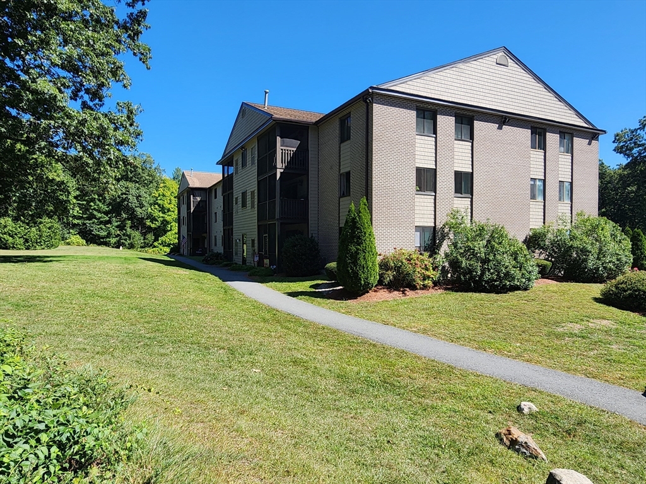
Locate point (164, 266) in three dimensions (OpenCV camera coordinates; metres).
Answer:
(-9.21, 1.45, 21.48)

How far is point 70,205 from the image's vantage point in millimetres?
21500

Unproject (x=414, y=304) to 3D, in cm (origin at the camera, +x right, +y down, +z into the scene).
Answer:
(298, 203, 1209)

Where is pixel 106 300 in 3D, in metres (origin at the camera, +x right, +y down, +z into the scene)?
(-6.07, 1.65, 10.38)

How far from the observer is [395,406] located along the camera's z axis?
4688 millimetres

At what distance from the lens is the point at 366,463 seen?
338 centimetres

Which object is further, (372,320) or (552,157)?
(552,157)

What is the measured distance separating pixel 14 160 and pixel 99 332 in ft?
40.8

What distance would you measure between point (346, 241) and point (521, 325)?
6.34 m

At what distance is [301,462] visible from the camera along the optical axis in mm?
3297

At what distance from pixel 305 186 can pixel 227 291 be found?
32.0 ft

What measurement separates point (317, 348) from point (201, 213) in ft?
133

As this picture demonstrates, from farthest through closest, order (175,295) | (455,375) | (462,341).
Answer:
(175,295)
(462,341)
(455,375)

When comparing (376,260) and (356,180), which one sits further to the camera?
(356,180)

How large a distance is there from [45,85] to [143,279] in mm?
7427

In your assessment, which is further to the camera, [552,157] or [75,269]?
[552,157]

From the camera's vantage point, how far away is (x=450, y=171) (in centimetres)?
1828

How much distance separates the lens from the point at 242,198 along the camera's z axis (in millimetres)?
28266

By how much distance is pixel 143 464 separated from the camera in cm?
274

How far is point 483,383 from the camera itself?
560cm

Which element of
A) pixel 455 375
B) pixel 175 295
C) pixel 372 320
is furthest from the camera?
pixel 175 295

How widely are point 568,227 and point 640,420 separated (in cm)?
1940

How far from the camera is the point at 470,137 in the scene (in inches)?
747
